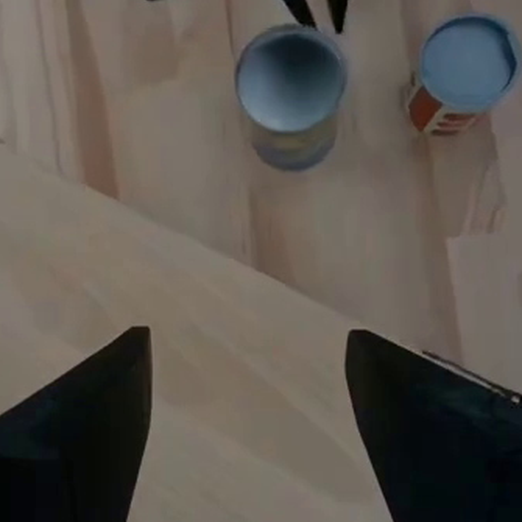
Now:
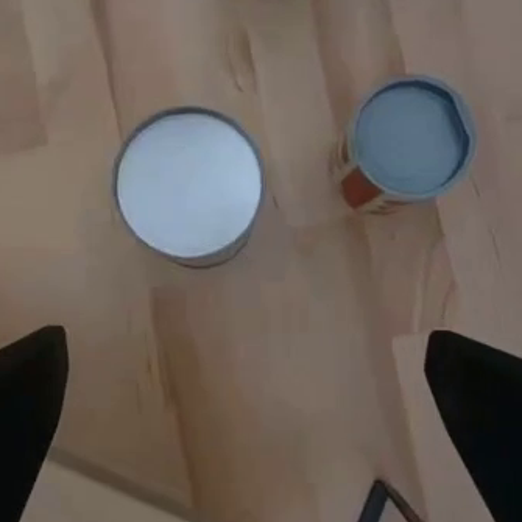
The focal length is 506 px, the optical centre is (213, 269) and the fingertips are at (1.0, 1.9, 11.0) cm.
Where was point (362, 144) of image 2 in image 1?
[427, 67]
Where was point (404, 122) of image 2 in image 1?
[464, 50]
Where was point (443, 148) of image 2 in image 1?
[495, 71]
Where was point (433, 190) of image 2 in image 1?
[487, 101]
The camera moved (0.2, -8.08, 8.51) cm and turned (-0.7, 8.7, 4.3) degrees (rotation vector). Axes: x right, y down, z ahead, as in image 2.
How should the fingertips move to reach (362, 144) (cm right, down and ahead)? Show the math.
In image 1: (427, 67)
Lens distortion: small
Corrected for the turn = (427, 67) rotated by (0.7, -8.7, -4.3) degrees = (327, 58)
Disparity in y = 58 − 144 = -86 px
Pixels from centre = 58 − 269 = -211 px
Depth = (focal length × move down − pixels from centre × move ahead) ÷ disparity = (506 × (-8.08) − (-211) × 8.51) ÷ (-86) = (-4088.48 − (-1795.61)) ÷ (-86) = -2292.87 ÷ (-86) = 26.7 cm
Right of the camera = (x − centre x) × depth ÷ focal length = (362 − 213) × 26.7 ÷ 506 = 7.9 cm
Down from the camera = (y − centre y) × depth ÷ focal length = (144 − 269) × 26.7 ÷ 506 = -6.6 cm
From the fingertips = (right, down, depth) − fingertips = (7.9, -6.6, 26.7) − (1.0, 1.9, 11.0) = (6.9, -8.5, 15.7) cm
Between the fingers? no
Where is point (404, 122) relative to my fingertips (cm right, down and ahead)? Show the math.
In image 1: (464, 50)
Lens distortion: small
Corrected for the turn = (464, 50) rotated by (0.7, -8.7, -4.3) degrees = (359, 41)
Disparity in y = 41 − 122 = -81 px
Pixels from centre = 41 − 269 = -228 px
Depth = (focal length × move down − pixels from centre × move ahead) ÷ disparity = (506 × (-8.08) − (-228) × 8.51) ÷ (-81) = (-4088.48 − (-1940.28)) ÷ (-81) = -2148.2 ÷ (-81) = 26.5 cm
Right of the camera = (x − centre x) × depth ÷ focal length = (404 − 213) × 26.5 ÷ 506 = 10.0 cm
Down from the camera = (y − centre y) × depth ÷ focal length = (122 − 269) × 26.5 ÷ 506 = -7.7 cm
From the fingertips = (right, down, depth) − fingertips = (10.0, -7.7, 26.5) − (1.0, 1.9, 11.0) = (9.0, -9.6, 15.5) cm
Between the fingers? no
